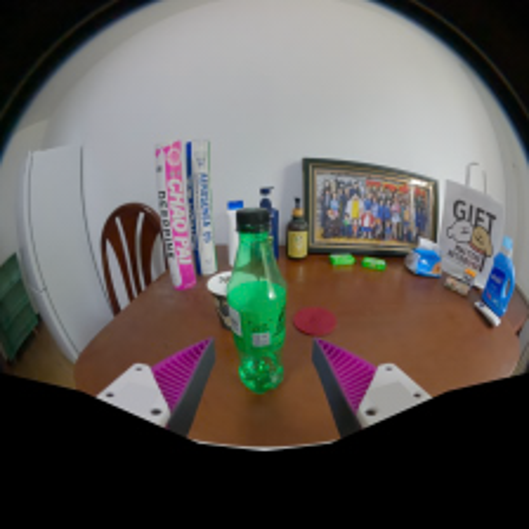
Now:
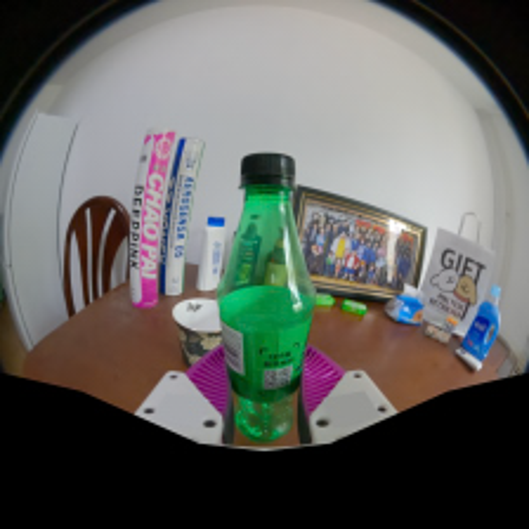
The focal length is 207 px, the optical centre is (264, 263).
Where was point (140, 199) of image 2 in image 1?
[165, 201]
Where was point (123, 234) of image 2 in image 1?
[156, 232]
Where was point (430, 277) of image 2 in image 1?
[446, 228]
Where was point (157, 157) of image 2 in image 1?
[170, 165]
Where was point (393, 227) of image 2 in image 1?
[403, 183]
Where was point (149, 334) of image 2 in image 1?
[192, 308]
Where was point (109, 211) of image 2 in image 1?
[138, 215]
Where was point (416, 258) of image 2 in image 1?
[431, 211]
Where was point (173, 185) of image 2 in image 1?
[191, 183]
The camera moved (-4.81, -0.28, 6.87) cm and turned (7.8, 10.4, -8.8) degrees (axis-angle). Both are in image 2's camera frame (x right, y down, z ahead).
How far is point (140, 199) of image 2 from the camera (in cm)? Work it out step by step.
Match in image 1: (165, 201)
Lens distortion: too large to triangulate
Estimated depth ≈ 33.9 cm
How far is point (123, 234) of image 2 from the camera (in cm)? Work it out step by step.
Match in image 1: (156, 232)
Lens distortion: too large to triangulate
Estimated depth ≈ 61.1 cm
